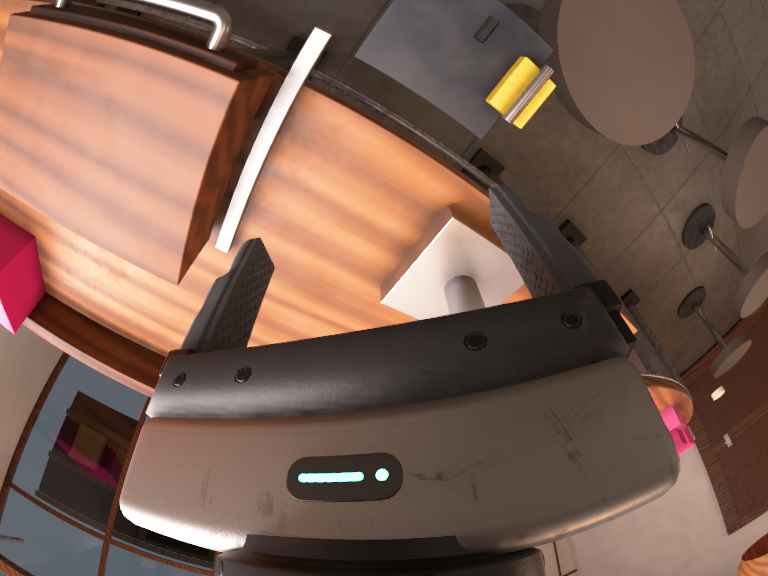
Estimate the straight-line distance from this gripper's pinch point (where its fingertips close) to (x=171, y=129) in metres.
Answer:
0.194

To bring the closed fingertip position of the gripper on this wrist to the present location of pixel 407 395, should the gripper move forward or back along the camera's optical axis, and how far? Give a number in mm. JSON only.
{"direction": "back", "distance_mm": 96}

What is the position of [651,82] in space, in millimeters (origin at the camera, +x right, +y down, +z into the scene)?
(602, -463, 440)

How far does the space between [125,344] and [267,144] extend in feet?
1.719

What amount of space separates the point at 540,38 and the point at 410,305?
0.347 meters

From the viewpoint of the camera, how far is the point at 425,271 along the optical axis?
0.389 meters

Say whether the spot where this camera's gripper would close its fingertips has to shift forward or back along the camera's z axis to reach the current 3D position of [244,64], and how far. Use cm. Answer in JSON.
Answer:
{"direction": "forward", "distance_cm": 4.8}

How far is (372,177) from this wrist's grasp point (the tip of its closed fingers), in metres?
0.217

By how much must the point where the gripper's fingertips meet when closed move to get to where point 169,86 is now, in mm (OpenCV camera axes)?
(-157, -123, 21)

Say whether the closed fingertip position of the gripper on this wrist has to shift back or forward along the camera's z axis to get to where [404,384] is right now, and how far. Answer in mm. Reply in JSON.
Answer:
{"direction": "back", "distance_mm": 94}

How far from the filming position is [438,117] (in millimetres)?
1137

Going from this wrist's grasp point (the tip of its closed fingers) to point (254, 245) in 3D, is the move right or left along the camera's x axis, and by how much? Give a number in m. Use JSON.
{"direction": "left", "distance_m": 0.057}

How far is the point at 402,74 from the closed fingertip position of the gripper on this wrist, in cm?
17.5

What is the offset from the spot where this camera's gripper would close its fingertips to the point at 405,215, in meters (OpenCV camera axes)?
(0.030, -0.058, 0.228)

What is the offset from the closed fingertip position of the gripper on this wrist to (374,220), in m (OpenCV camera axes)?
(-0.007, -0.053, 0.231)

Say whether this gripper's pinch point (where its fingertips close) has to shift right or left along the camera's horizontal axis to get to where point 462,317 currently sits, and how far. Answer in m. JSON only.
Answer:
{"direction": "right", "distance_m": 0.021}

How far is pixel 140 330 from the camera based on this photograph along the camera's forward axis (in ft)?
1.634

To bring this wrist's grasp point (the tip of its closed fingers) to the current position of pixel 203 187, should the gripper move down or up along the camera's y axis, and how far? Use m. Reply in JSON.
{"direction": "up", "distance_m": 0.057}

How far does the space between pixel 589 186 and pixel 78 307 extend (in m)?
1.936

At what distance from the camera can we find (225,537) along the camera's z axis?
0.038 metres
